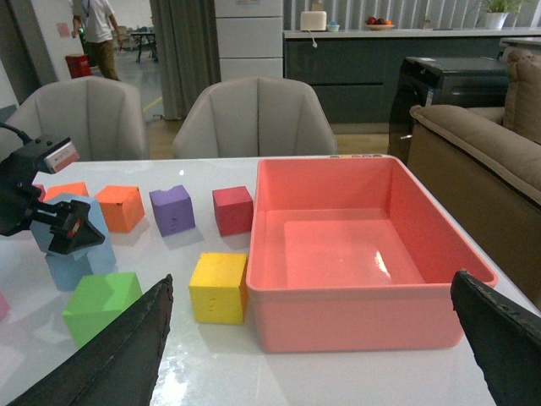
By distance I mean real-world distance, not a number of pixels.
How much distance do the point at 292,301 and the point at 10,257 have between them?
48.7 cm

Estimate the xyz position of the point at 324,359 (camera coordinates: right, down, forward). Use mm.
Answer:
(59, 169, 370)

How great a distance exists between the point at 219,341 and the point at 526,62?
5.590 feet

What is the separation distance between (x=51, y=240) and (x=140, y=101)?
75.7 centimetres

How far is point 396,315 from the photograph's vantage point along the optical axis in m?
0.339

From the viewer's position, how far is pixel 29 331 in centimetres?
41.1

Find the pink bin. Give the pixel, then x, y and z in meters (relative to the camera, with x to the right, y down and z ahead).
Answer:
(338, 318), at (0.068, 0.113, 0.340)

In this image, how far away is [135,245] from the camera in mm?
560

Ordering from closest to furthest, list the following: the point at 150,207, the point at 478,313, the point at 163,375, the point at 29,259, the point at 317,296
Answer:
1. the point at 478,313
2. the point at 317,296
3. the point at 163,375
4. the point at 29,259
5. the point at 150,207

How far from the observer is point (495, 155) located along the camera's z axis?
3.656ft

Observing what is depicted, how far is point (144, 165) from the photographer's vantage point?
0.866m

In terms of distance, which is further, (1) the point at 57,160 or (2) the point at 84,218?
(2) the point at 84,218

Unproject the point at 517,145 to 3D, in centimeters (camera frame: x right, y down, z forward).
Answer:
(80.0, -20.1, 108.0)

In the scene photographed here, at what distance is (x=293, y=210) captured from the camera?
0.645 m

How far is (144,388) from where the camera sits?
82 millimetres

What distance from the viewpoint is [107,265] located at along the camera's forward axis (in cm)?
49.1

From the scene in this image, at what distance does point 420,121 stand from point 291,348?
155.7cm

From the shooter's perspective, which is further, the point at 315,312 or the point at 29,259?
the point at 29,259
